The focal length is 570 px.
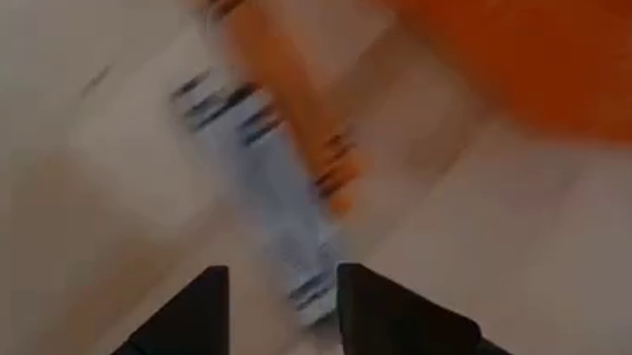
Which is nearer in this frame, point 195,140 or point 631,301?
point 195,140

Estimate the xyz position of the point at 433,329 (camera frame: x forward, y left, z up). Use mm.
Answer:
(76, -15, -20)

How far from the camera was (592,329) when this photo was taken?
0.23 meters

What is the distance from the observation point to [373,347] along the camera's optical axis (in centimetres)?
8.2

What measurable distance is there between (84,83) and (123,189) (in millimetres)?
30

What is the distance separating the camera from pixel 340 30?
17.9 centimetres

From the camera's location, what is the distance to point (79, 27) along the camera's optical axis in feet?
0.47

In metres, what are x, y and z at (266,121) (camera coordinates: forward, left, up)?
(0.167, 0.015, 0.016)

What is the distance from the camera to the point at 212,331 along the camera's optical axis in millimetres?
73

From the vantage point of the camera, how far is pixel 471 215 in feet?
0.66

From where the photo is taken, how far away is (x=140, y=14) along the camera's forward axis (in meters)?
0.15

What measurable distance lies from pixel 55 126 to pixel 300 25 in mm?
77

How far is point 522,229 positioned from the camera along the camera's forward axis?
0.21 meters

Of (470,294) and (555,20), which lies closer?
(555,20)

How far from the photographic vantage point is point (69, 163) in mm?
142

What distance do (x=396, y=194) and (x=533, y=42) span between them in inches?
2.33

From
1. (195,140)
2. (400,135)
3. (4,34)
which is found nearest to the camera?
(4,34)

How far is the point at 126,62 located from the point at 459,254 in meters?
0.12

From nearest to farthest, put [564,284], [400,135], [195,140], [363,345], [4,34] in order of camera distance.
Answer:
[363,345], [4,34], [195,140], [400,135], [564,284]

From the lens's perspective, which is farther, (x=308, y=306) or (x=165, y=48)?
(x=308, y=306)

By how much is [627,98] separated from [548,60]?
0.02m

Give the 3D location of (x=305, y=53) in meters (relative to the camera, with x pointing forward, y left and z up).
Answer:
(0.173, 0.004, 0.037)

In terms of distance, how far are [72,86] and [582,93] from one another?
0.481 feet
